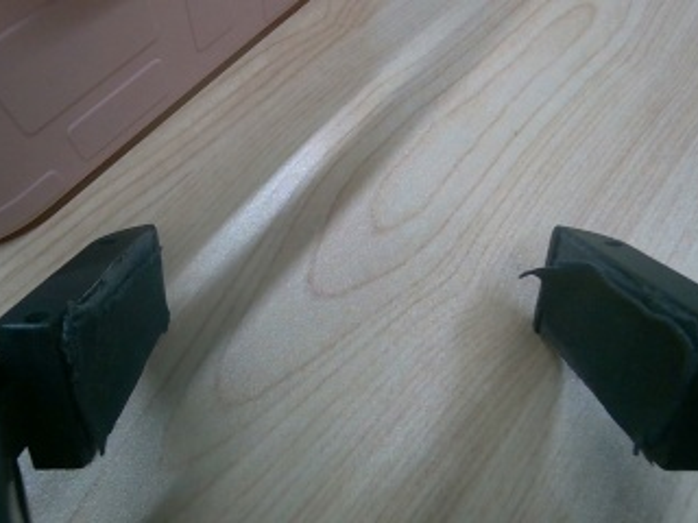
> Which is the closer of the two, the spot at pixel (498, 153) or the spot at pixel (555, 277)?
Should be the spot at pixel (555, 277).
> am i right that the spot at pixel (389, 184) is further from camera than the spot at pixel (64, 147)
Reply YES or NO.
YES
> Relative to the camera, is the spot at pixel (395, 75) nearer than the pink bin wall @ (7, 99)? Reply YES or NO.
NO
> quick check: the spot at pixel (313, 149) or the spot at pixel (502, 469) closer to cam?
The spot at pixel (502, 469) is the nearer one.
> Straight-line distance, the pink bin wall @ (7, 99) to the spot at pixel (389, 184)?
I get 3.1 inches.
